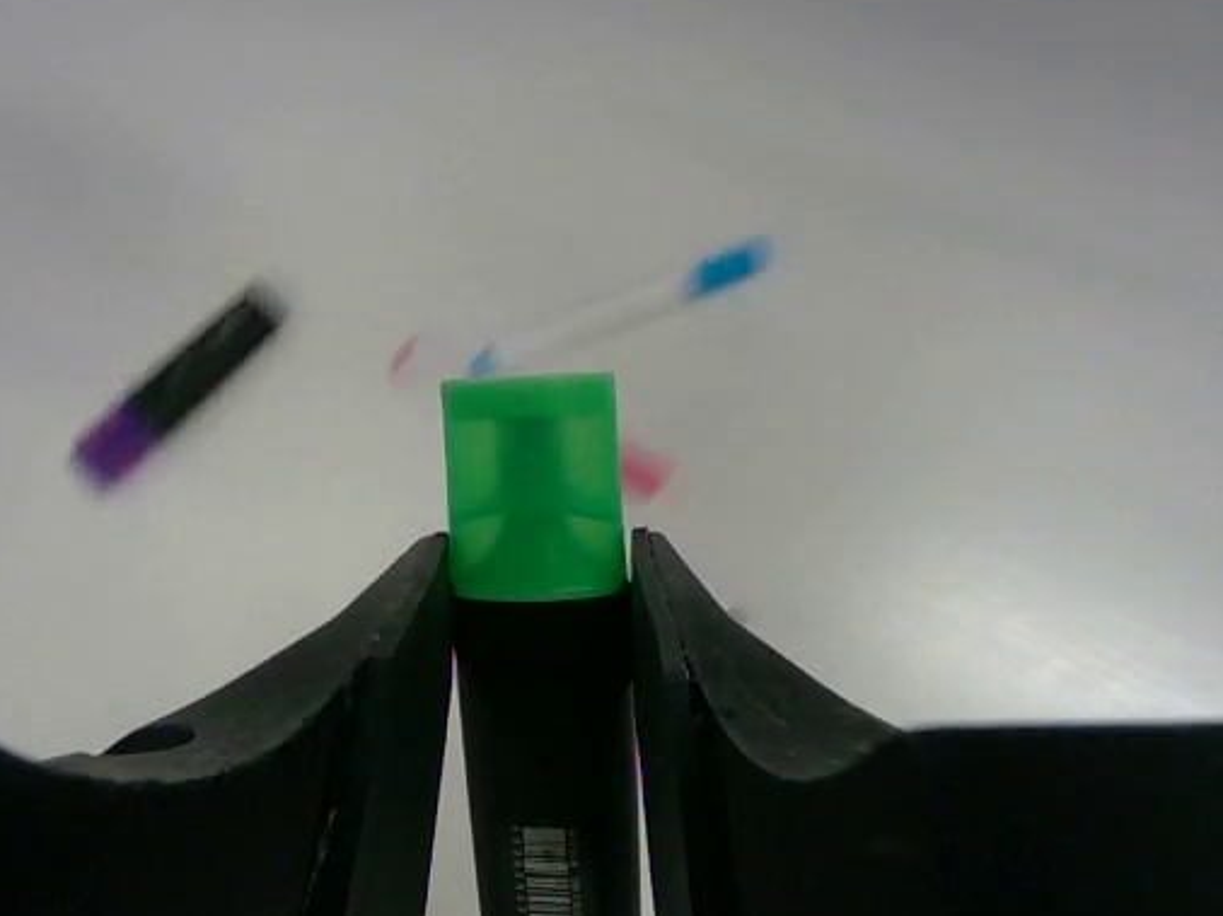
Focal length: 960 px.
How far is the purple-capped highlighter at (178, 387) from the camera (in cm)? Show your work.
Real size ≈ 10.5 cm
Edge pixels: (86, 471), (274, 301)
Size in the image = √((274 − 86)² + (471 − 301)²) = 253 px
Depth = focal length × real size ÷ size in the image = 960 × 10.5 ÷ 253 = 39.8 cm
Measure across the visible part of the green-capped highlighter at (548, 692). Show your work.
Real size ≈ 1.5 cm
Edge pixels: (461, 696), (630, 689)
Size in the image = √((630 − 461)² + (696 − 689)²) = 169 px
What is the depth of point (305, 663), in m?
0.091
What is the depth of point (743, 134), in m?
0.401
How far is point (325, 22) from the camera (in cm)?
46.5
